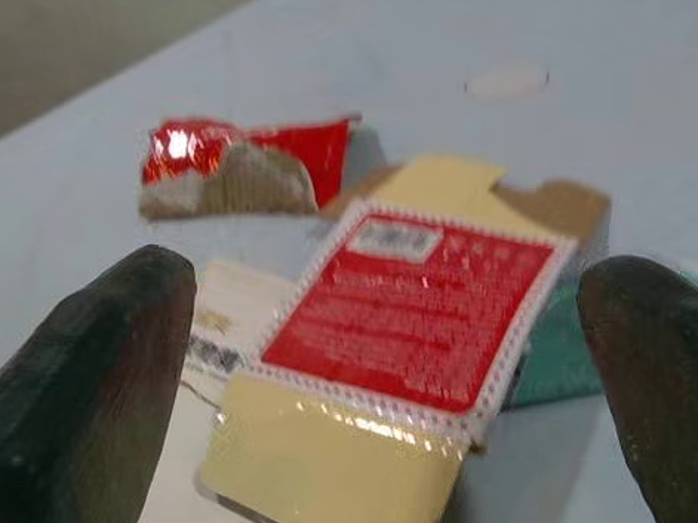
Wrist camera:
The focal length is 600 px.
### Point (670, 439) vs the carton at pixel (402, 344): is the first one farther from the camera? Answer yes or no.
no

### Is the separation between the red wrapper at pixel (246, 165) and the camera under 180 millimetres? Answer yes or no.
no

### Is point (300, 477) nearer the camera than point (328, 182) is? Answer yes or no.
yes

### Straight-line distance, the carton at pixel (402, 344) to point (322, 403)?
I'd say 28 millimetres.

### What distance separates the red wrapper at pixel (246, 165) from point (534, 291)?
166 millimetres or so.

### Point (534, 291): less than 400 millimetres from camera? Answer yes or no.
yes

### For point (322, 403) and point (560, 64), which is farther from the camera?
That's point (560, 64).

